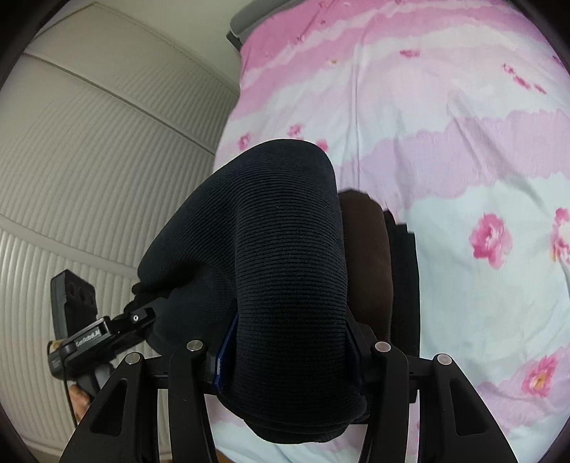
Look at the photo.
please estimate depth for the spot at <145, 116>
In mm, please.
919
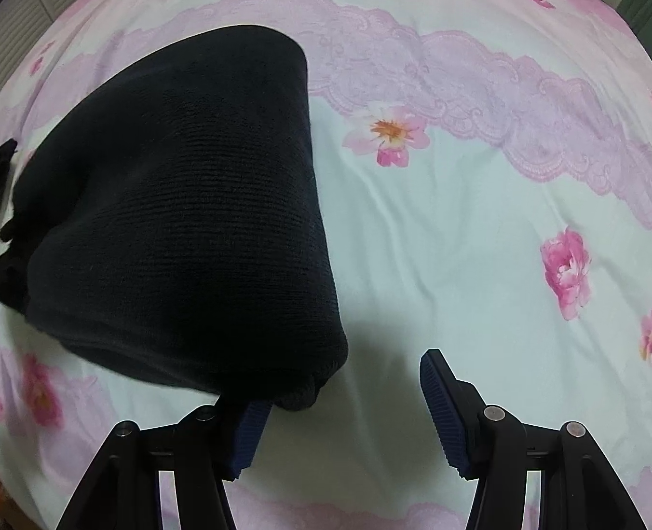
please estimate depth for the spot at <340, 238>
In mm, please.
170
